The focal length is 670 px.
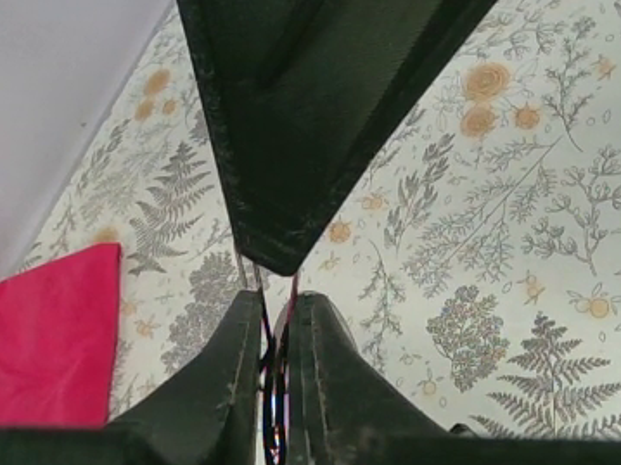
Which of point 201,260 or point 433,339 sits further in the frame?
point 201,260

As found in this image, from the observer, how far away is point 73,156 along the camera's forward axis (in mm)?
818

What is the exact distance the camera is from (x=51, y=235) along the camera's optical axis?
29.52 inches

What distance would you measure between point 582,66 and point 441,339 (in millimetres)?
243

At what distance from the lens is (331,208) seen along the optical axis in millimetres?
124

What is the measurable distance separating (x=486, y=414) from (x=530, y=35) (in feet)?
1.04

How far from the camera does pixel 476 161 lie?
0.53m

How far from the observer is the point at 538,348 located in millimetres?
441

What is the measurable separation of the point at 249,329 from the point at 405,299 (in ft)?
1.30

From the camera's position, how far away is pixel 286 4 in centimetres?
11.2

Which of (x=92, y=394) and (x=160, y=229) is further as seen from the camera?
(x=160, y=229)

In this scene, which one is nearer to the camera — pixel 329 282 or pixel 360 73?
pixel 360 73

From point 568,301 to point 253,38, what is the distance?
38.6 centimetres

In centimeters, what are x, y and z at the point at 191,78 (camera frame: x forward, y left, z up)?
(76.4, 13.7, 17.6)

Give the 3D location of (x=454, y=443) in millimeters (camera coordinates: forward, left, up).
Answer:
(34, -7, -10)

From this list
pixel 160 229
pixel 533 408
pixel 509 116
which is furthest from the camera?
pixel 160 229

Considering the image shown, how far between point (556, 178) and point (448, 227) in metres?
0.08

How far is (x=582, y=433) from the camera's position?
0.41 meters

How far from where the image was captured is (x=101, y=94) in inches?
33.00

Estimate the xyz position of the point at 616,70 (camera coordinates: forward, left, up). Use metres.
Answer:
(0.512, -0.232, 0.123)

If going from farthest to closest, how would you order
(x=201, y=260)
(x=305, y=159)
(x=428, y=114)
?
(x=201, y=260) → (x=428, y=114) → (x=305, y=159)

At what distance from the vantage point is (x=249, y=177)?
0.394 ft

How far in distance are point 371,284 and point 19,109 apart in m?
0.48
